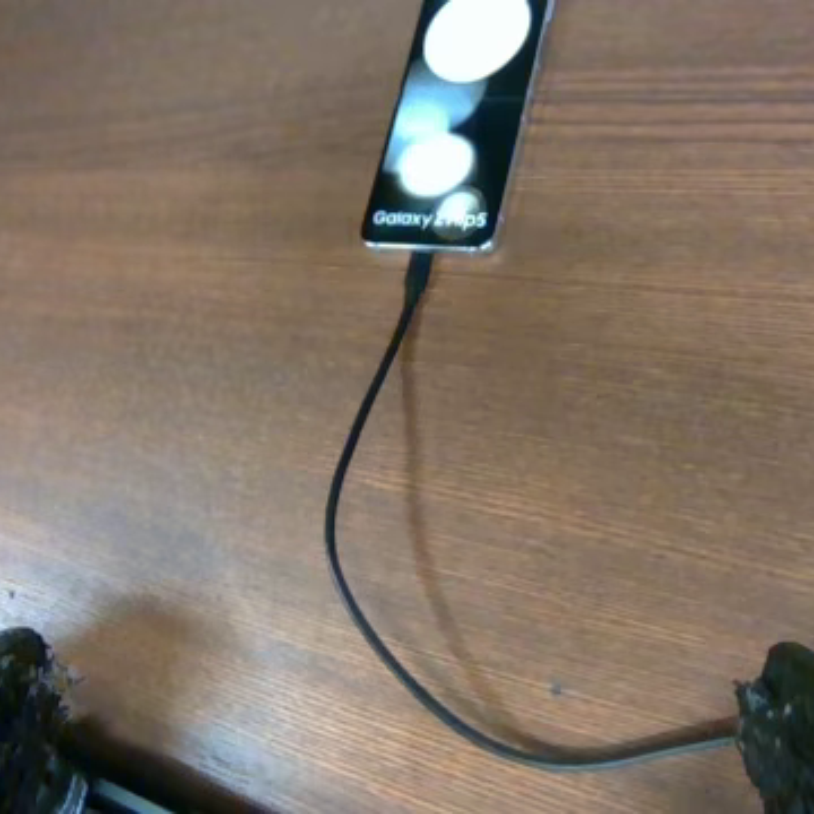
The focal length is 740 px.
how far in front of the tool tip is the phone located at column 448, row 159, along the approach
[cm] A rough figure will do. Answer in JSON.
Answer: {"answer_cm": 31}
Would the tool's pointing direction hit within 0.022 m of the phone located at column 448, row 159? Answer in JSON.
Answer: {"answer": false}
